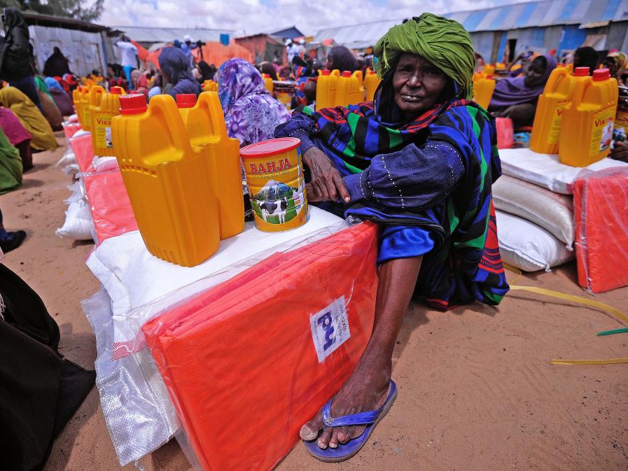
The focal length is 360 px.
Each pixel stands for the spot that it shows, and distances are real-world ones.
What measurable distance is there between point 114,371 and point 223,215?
70 cm

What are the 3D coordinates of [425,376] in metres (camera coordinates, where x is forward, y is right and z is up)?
(1.61, 0.50, -0.63)

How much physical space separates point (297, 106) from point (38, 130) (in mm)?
4672

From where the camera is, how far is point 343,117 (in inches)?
74.2

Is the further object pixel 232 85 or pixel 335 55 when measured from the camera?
pixel 335 55

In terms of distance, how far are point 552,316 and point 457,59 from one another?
146cm

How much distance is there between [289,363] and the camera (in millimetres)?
1195

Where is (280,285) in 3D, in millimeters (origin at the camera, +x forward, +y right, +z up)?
(1097, -104, -152)

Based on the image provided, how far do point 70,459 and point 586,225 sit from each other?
2.80m

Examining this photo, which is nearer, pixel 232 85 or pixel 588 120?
pixel 588 120

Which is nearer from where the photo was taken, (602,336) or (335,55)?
(602,336)

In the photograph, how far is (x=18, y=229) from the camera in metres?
3.40

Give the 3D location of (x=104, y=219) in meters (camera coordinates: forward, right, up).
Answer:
(2.09, -1.23, 0.10)

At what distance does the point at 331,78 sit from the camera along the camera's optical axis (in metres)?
4.11

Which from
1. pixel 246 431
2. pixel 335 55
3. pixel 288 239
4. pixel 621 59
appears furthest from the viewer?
pixel 335 55

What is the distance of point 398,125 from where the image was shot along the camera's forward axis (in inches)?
65.4

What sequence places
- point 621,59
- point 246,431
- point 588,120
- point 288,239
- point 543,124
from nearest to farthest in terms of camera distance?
point 246,431
point 288,239
point 588,120
point 543,124
point 621,59

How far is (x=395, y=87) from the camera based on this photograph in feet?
5.47

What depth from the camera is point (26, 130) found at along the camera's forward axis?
555 centimetres

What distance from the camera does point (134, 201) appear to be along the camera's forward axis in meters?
1.08

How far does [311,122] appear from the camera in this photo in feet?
6.11

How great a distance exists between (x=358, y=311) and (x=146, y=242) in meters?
0.84

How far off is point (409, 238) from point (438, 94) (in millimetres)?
699
